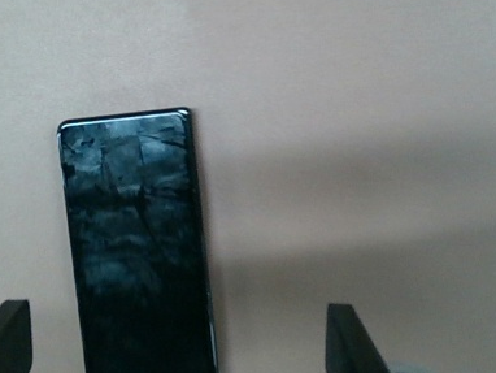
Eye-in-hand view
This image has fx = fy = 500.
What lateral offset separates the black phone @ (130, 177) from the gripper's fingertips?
Estimate: 3.4 centimetres left.
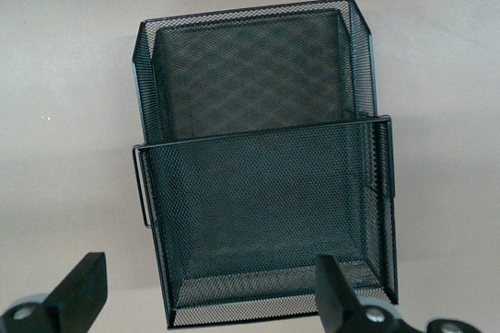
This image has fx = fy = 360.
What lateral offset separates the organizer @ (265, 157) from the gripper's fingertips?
Estimate: 5.1 centimetres right.
